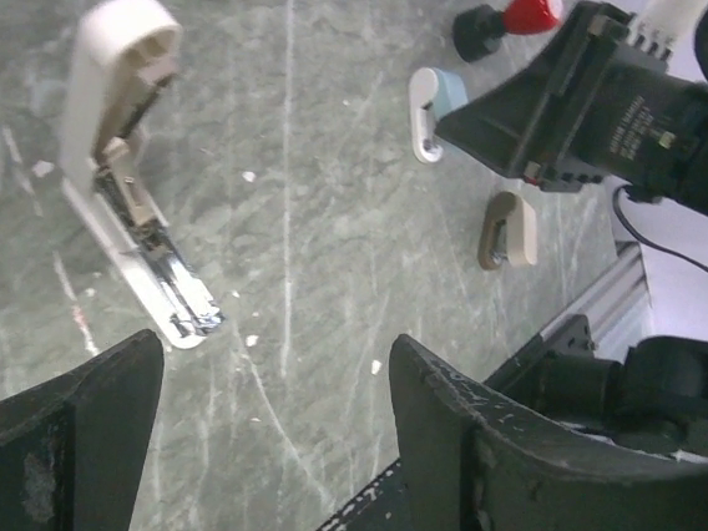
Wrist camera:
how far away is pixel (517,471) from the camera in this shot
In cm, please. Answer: Estimated at 6.6 centimetres.
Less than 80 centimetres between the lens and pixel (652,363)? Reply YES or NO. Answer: YES.
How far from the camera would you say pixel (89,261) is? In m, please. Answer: 0.243 metres from the camera.
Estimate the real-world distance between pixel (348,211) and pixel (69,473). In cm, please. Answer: Just about 29.5 centimetres.
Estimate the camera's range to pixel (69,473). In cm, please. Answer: That's 8.1 centimetres.
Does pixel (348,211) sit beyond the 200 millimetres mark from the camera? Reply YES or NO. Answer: YES.
